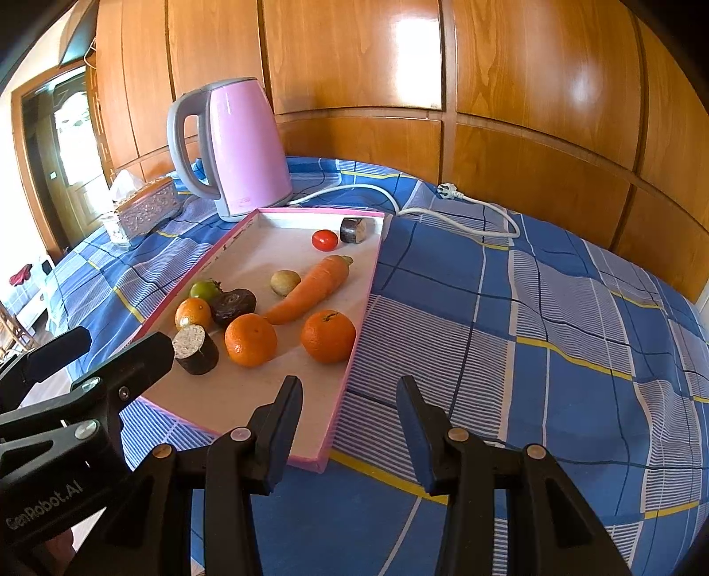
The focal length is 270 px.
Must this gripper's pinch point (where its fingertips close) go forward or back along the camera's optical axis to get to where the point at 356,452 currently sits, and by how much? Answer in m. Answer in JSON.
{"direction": "forward", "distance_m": 0.025}

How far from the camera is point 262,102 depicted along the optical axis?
1.047 feet

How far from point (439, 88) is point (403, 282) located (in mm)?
371

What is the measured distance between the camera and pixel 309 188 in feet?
1.642

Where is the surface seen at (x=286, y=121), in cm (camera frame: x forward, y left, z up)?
(49.0, 13.7, 41.8)

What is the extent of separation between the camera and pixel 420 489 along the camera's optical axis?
5.25 inches

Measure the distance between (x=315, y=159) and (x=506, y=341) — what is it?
0.497 m

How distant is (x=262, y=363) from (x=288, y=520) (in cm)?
12.0

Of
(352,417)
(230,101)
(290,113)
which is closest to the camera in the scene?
(352,417)

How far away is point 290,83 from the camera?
0.418 m

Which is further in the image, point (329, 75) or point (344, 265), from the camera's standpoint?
point (329, 75)

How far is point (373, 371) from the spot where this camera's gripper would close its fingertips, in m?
0.074

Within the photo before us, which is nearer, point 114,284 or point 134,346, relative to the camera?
point 134,346

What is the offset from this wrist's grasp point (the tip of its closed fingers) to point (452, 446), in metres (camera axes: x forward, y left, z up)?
(-0.061, -0.029, -0.004)

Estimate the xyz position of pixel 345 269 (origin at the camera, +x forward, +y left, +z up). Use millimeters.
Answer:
(259, 3, 38)

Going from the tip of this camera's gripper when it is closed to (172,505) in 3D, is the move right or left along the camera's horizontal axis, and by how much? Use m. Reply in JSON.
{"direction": "left", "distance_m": 0.047}

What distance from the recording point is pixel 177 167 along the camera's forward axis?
0.300 meters

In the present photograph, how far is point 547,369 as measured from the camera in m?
0.189

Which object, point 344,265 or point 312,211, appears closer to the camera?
point 344,265

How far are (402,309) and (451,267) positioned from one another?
93 mm

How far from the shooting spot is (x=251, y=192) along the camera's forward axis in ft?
1.264

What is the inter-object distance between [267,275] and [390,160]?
0.352 m

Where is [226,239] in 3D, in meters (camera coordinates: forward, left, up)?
(0.309, 0.152, 0.088)

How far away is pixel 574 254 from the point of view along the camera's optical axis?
0.998 ft

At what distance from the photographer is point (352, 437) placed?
162 mm

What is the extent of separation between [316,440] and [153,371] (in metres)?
0.109

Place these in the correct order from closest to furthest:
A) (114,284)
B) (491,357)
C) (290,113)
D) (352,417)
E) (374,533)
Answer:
(374,533) < (352,417) < (491,357) < (114,284) < (290,113)
